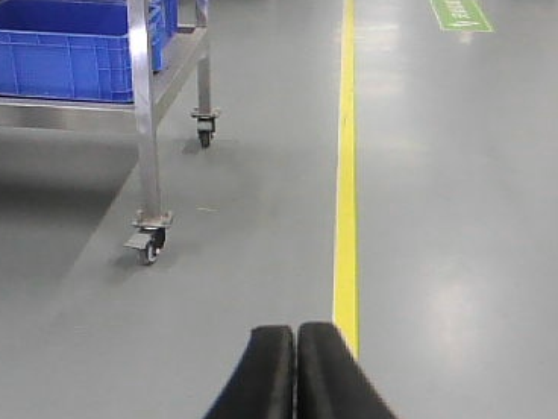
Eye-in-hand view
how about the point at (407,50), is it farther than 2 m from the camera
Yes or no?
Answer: Yes
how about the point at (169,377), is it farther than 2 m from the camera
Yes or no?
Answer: No
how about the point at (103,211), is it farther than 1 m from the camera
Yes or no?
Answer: Yes
